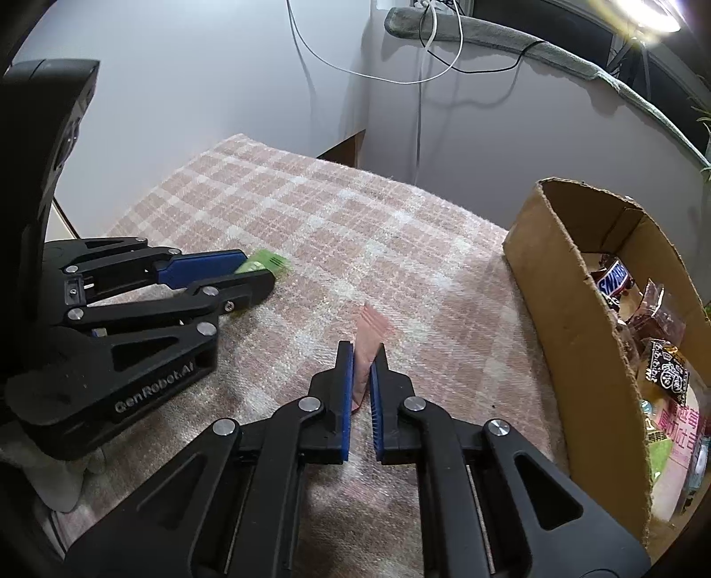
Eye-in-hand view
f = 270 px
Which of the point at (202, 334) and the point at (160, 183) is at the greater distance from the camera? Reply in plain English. The point at (160, 183) is further.
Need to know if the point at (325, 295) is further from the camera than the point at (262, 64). nope
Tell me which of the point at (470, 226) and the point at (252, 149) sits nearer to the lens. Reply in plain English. The point at (470, 226) is closest.
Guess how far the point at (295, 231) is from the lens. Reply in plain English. 7.3 in or so.
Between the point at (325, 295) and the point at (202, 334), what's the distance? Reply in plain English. Somewhere around 3.1 in.
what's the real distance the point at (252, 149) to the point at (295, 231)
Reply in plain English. approx 6.0 in
